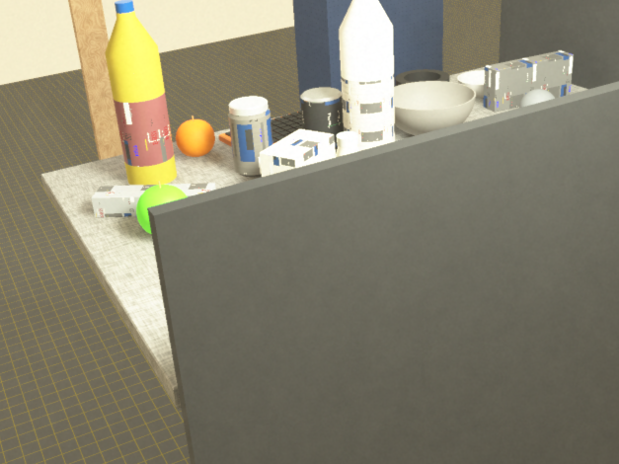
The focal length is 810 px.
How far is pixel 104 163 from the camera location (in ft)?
4.99

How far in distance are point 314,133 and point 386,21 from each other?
215mm

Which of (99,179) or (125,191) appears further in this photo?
(99,179)

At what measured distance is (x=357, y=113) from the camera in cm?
137.2

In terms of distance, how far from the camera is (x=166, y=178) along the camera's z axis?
141.0 centimetres

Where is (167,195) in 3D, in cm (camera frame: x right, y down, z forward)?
(-21.0, -5.3, 119.3)

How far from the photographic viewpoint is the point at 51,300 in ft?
9.25

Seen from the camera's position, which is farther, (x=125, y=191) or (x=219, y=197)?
(x=125, y=191)

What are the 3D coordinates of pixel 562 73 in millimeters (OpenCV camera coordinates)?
(502, -315, 1648)

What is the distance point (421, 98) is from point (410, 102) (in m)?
0.02

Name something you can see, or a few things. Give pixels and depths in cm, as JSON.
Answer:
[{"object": "bowl", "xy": [431, 100], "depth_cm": 160.6}, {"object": "can", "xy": [323, 111], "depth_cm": 142.9}, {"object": "bottle", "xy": [367, 69], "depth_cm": 133.3}]

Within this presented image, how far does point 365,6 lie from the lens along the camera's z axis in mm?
1307

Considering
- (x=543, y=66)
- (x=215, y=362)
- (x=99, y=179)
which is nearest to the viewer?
(x=215, y=362)

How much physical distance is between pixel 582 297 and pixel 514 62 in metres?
0.71

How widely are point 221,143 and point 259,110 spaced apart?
229 millimetres

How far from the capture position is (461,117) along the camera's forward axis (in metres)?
1.48

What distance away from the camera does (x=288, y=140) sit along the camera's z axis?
52.46 inches

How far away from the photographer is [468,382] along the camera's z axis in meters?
1.00
